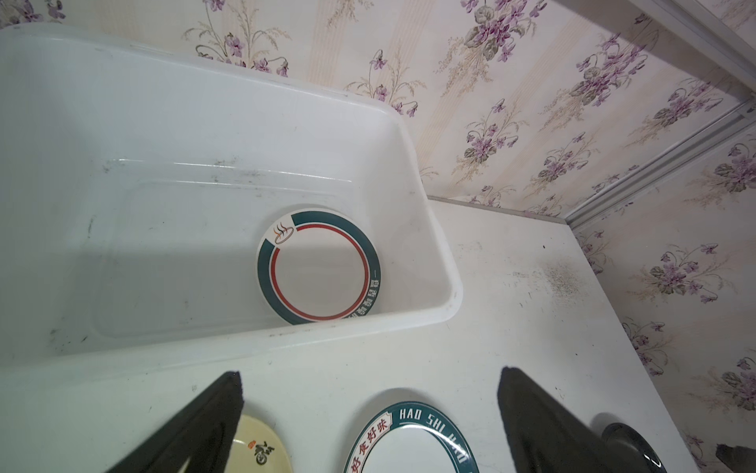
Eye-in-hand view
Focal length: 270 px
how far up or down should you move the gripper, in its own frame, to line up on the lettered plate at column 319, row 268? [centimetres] down: 13.0 cm
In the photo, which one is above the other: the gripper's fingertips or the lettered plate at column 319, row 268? the lettered plate at column 319, row 268
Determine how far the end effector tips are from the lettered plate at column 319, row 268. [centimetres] approximately 30.3 cm
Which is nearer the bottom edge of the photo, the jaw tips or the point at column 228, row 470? the point at column 228, row 470
